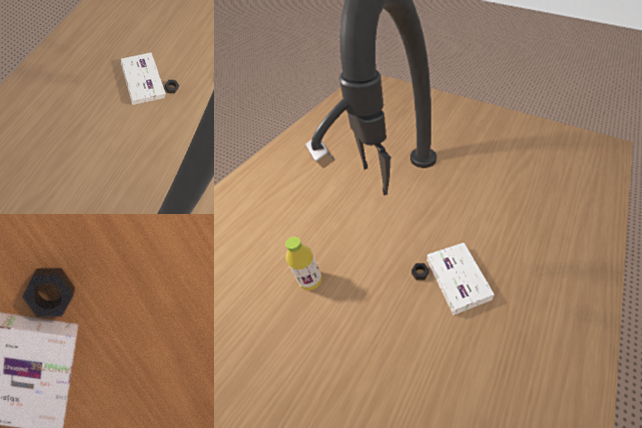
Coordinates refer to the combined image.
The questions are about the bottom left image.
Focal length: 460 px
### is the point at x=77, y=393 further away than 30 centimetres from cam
yep

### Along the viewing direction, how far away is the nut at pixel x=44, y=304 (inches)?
around 16.3 inches

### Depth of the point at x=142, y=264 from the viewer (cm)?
around 41.0 centimetres

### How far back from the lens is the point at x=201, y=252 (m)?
around 0.405 metres

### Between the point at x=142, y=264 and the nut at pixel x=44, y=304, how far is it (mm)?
around 94 millimetres

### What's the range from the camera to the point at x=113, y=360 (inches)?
around 17.7 inches

